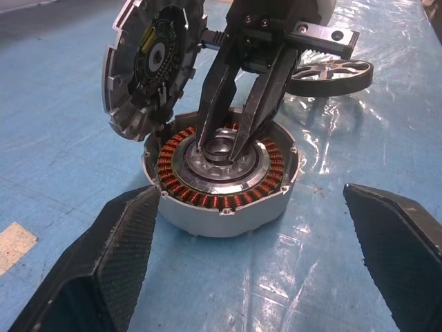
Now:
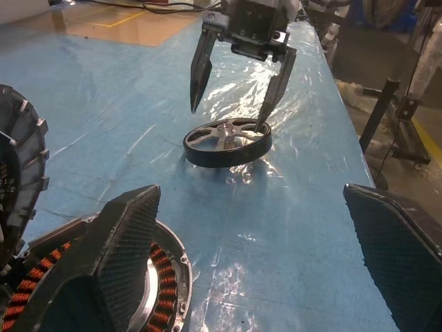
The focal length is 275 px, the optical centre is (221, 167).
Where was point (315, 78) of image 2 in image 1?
[414, 34]
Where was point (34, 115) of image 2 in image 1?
[202, 8]
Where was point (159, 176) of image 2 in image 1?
hidden
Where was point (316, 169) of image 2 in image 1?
[415, 112]
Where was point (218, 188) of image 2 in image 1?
[316, 117]
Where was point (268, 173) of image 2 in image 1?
[364, 110]
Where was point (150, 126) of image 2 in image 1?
hidden
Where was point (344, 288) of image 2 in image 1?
out of view
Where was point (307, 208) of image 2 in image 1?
[406, 141]
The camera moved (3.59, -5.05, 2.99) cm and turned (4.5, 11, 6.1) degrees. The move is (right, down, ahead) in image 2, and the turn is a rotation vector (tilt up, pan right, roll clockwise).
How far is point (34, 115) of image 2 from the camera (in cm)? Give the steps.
Match in image 1: (202, 8)
Lens distortion: small
Corrected for the turn = (202, 8) rotated by (-4.5, -11, -6.1) degrees = (134, 36)
Disparity in x = 134 - 34 = 100 px
Pixels from centre = 134 - 221 = -87 px
Depth = (focal length · move right - pixels from centre · move ahead) / disparity = (275 · 3.59 - (-87) · 2.99) / 100 = (987.25 - (-260.13)) / 100 = 1247.38 / 100 = 12.5 cm
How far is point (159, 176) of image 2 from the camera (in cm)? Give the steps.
Match in image 1: hidden, so can't triangulate
Depth by eye ≈ 24.0 cm
